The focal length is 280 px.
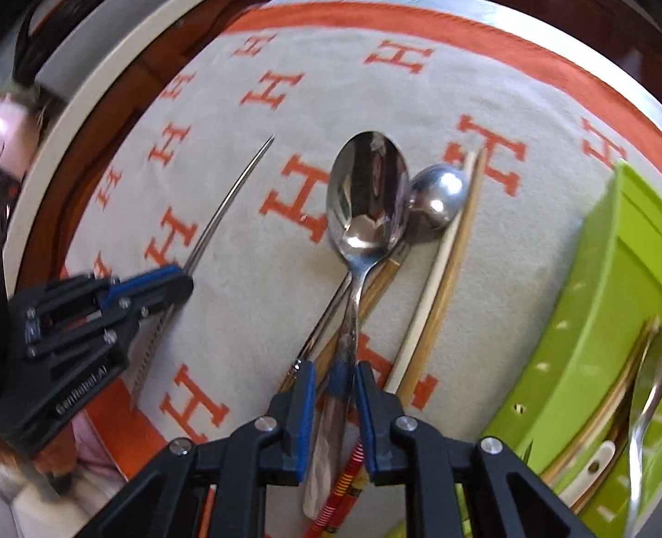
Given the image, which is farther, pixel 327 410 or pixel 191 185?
pixel 191 185

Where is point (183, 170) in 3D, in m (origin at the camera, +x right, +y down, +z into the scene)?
(-0.121, -0.084, 0.201)

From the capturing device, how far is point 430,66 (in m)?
0.165

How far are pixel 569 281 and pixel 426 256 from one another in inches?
3.08

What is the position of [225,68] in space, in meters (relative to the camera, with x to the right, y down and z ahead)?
(-0.113, -0.221, 0.234)

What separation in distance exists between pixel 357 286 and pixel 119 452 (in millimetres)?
251

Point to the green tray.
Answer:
[618,274]

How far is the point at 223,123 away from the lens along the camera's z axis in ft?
0.665

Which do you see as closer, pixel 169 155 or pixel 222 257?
pixel 222 257

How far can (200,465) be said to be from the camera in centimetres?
5.7

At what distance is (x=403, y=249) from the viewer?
13.3 centimetres

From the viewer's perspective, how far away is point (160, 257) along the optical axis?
18.4 centimetres

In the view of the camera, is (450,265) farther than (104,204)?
No

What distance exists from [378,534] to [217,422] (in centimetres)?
11.5

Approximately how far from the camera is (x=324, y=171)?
0.161 meters

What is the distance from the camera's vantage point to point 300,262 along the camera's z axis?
0.150 m

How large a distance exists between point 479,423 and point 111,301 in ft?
0.672

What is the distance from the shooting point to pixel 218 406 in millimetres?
142
